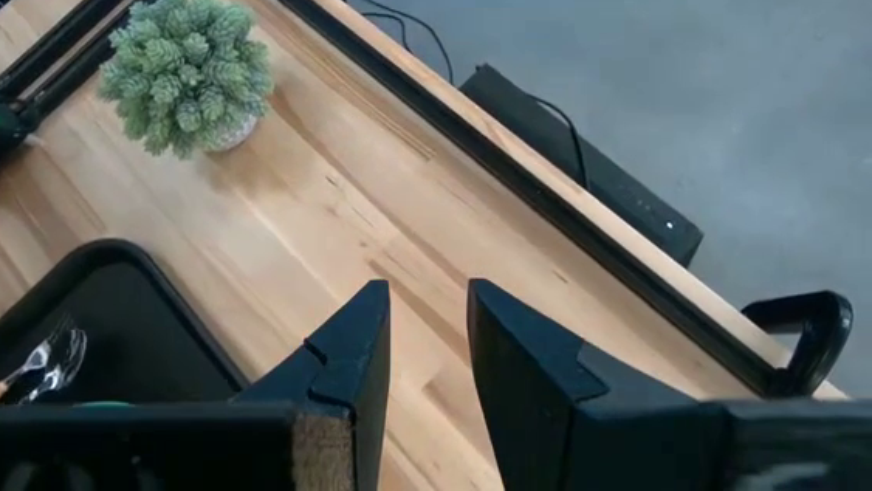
**Question:** Looking at the image, how far left or right of the fingertips is the spiky green potted plant located at (185, 75) in m? Roughly is fine.
**Answer:** left 0.18 m

**Question:** What translation, sideways and vertical only, points the jaws at the tray located at (157, 360) in m? Roughly is fine.
**Answer:** left 0.23 m / down 0.24 m

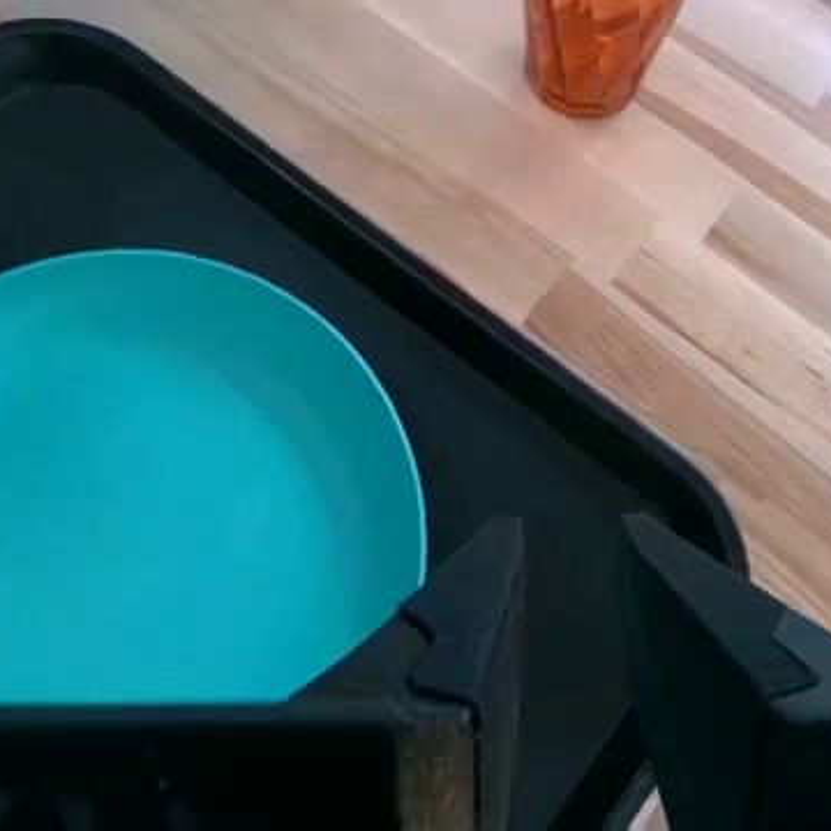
**Question:** Looking at the image, how far left or right of the fingertips is the tray located at (93, 160) in m? Roughly is fine.
**Answer:** left 0.21 m

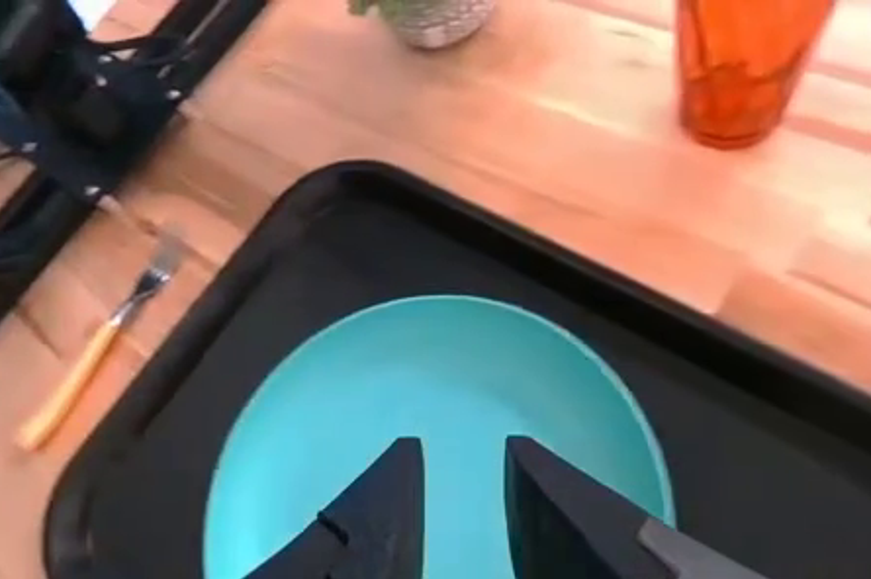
**Question:** Looking at the image, how far left or right of the fingertips is the tray located at (825, 489) in m? Roughly is fine.
**Answer:** right 0.20 m

